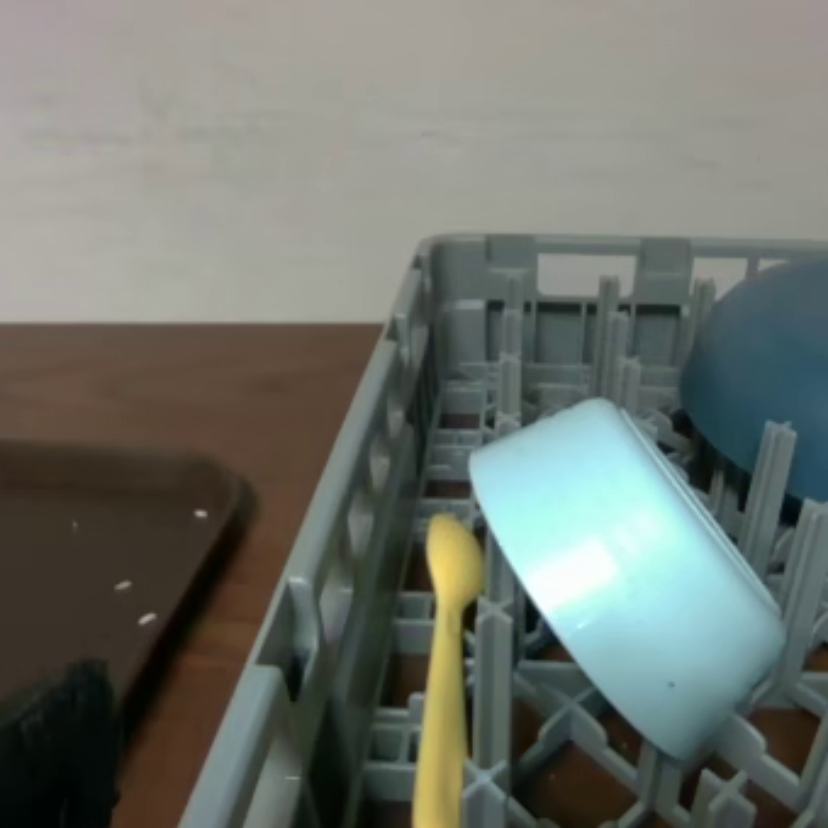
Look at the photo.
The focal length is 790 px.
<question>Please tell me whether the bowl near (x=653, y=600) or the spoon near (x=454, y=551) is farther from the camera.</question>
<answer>the spoon</answer>
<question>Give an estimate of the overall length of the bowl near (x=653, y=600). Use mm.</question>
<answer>101 mm</answer>
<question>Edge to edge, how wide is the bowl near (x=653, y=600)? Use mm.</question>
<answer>53 mm</answer>
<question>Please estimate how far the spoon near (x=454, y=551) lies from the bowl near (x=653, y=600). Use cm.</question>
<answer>13.3 cm</answer>
